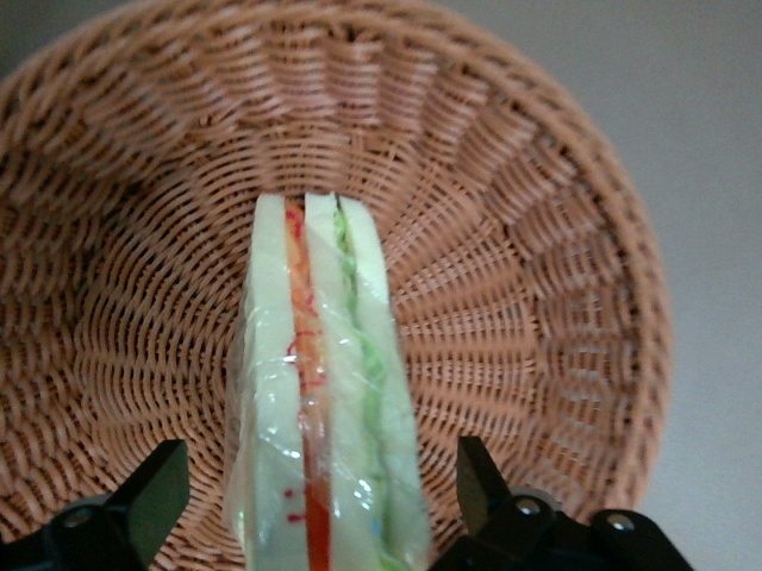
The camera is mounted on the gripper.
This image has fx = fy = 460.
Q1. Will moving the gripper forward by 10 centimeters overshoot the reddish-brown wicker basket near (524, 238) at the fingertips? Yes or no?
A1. Yes

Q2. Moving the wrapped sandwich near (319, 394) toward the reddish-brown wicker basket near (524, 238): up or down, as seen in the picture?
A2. Up

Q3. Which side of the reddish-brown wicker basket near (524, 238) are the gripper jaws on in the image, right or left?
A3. Left

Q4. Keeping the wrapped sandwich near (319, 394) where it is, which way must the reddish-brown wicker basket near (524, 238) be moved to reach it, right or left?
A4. Left

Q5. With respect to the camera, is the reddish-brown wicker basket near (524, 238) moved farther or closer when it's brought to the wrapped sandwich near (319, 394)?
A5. Closer

